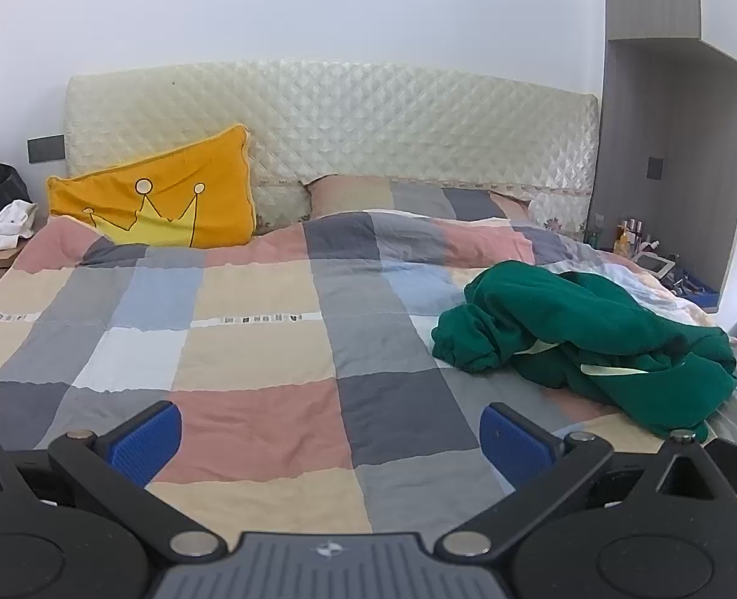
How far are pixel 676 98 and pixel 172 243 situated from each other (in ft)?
6.106

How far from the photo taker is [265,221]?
1.438 m

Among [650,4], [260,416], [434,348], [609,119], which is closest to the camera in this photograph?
[260,416]

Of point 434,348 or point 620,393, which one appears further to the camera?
point 434,348

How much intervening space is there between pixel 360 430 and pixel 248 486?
0.170m

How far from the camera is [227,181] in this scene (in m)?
1.260

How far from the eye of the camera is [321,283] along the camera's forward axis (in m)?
1.028

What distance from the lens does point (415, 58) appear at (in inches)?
55.04

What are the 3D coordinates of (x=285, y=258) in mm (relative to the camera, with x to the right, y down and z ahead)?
(-195, -99, 1114)

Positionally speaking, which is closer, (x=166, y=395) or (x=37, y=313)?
(x=166, y=395)

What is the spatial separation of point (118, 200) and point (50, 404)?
2.659ft

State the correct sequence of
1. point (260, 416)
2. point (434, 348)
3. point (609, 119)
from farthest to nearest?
1. point (609, 119)
2. point (434, 348)
3. point (260, 416)

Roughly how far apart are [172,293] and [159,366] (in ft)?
0.925

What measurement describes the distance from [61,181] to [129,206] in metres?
0.284

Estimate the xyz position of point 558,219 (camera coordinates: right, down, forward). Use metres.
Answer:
(0.682, -0.283, 1.582)

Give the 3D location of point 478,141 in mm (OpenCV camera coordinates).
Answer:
(367, -516, 1467)

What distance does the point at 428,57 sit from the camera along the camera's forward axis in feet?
4.597

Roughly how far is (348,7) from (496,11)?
51.2 cm

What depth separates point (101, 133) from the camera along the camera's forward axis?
4.124 ft

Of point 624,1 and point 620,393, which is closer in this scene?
point 620,393

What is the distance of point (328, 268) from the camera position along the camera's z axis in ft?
3.557

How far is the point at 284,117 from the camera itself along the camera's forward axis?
134.9cm

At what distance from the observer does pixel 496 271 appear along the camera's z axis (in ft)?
2.554
